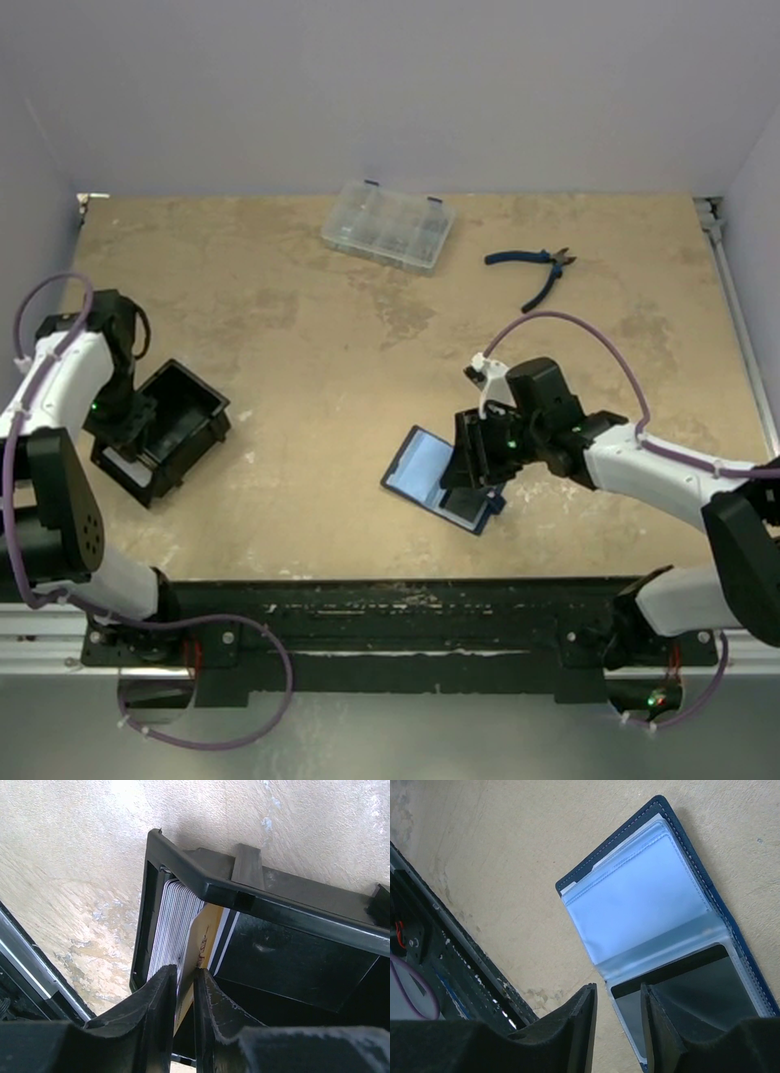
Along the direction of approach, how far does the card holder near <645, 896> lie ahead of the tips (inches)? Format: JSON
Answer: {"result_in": 1.6}
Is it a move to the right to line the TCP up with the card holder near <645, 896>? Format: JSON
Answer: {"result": true}
